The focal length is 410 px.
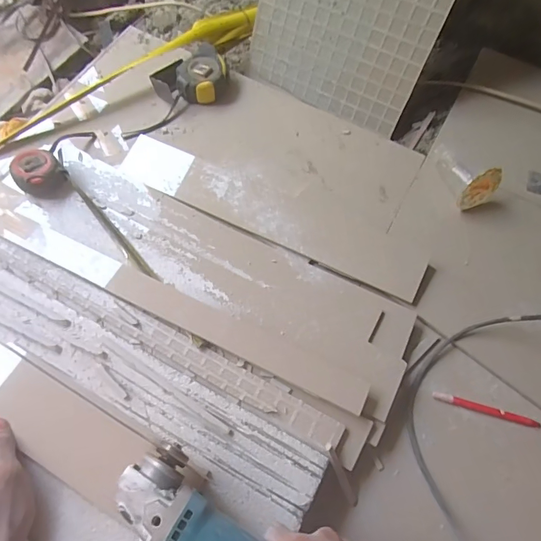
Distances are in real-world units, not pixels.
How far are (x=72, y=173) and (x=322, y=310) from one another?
1.331ft

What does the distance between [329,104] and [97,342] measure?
553mm

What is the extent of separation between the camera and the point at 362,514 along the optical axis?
46.6 cm

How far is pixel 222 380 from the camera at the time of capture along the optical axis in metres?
0.473

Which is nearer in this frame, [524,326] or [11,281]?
[11,281]

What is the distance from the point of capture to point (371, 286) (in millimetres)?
558

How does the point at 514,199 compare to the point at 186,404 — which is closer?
the point at 186,404

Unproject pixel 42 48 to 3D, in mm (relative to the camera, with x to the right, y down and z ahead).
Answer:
(-445, -434, 805)

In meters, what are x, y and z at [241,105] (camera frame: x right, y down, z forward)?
(-0.049, -0.279, 0.698)

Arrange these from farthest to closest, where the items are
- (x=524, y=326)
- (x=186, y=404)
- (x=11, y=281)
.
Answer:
(x=524, y=326) > (x=11, y=281) > (x=186, y=404)

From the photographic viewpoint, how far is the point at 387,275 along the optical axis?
1.849 feet

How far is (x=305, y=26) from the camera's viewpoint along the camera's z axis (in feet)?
2.231

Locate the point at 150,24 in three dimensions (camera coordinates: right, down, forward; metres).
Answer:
(-0.241, -0.494, 0.826)

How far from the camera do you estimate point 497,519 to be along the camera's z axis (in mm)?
472

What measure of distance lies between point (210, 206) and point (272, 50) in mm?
331

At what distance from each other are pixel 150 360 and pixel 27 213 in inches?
10.98

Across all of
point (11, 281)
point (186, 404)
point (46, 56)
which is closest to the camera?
point (186, 404)

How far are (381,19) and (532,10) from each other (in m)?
0.275

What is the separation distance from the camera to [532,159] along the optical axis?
2.204 ft

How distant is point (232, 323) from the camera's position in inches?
19.90

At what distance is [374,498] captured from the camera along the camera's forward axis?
47.4 centimetres

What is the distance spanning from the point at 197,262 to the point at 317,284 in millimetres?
159

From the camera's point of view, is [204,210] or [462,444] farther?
[204,210]
